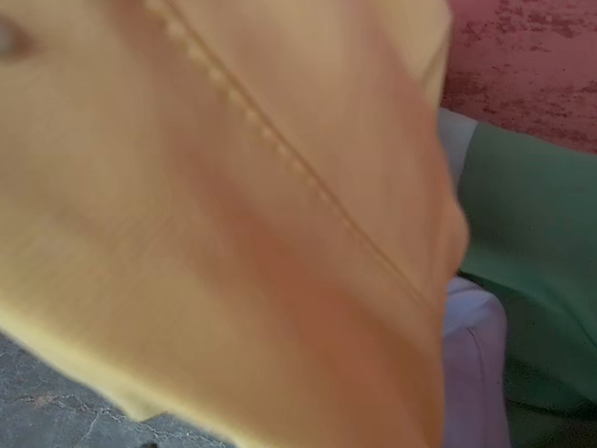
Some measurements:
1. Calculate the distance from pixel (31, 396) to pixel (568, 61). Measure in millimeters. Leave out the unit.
537
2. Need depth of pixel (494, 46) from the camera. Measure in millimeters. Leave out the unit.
378
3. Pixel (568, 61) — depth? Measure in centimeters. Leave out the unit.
36.2
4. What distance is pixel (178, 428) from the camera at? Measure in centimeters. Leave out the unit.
35.7
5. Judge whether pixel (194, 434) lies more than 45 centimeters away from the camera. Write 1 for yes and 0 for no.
0
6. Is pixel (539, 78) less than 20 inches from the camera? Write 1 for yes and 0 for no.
1
